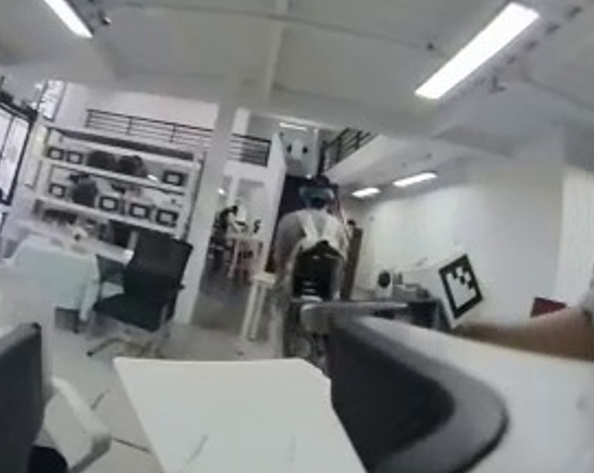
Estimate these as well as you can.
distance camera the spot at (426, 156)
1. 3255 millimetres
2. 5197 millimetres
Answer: 2
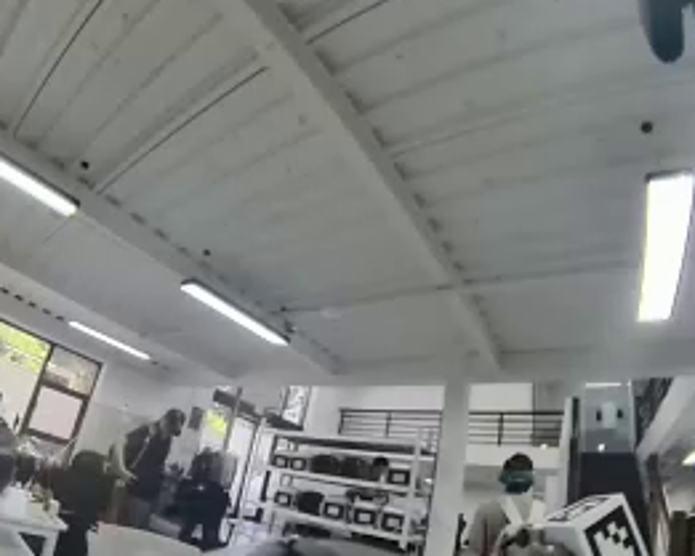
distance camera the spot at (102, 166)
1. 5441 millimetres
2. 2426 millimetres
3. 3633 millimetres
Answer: 2
